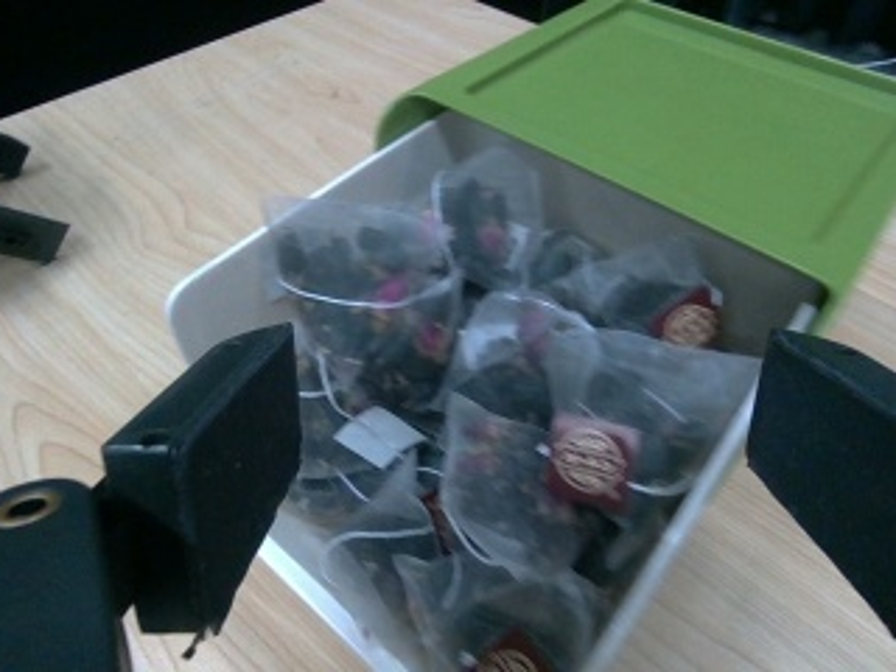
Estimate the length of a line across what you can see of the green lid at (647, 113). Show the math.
Physical size ~ 13.5 cm
Opposite edges: (482, 56), (894, 200)
Size in pixels = sqrt((894 - 482)**2 + (200 - 56)**2) = 436 px
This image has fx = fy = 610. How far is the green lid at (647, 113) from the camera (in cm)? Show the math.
Distance from the camera = focal length * physical size / size in pixels = 610 * 13.5 / 436 = 18.9 cm
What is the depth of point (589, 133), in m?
0.189
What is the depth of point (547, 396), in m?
0.159
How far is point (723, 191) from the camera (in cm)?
17.0
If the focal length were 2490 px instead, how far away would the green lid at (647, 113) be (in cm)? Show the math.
Distance from the camera = focal length * physical size / size in pixels = 2490 * 13.5 / 436 = 77.1 cm
